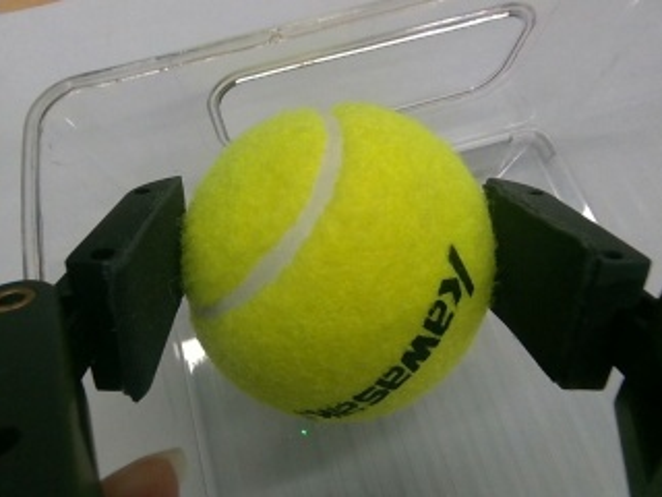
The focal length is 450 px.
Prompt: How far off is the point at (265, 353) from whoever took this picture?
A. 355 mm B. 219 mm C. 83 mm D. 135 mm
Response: C

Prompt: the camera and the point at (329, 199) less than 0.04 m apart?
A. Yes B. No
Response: B

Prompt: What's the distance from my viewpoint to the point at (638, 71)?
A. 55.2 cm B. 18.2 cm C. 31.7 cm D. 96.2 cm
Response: B

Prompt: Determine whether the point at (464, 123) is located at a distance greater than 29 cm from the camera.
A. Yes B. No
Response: B

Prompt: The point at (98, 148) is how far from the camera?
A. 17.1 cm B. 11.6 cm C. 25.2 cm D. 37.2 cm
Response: A

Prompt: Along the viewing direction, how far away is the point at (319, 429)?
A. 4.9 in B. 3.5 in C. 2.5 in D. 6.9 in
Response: A

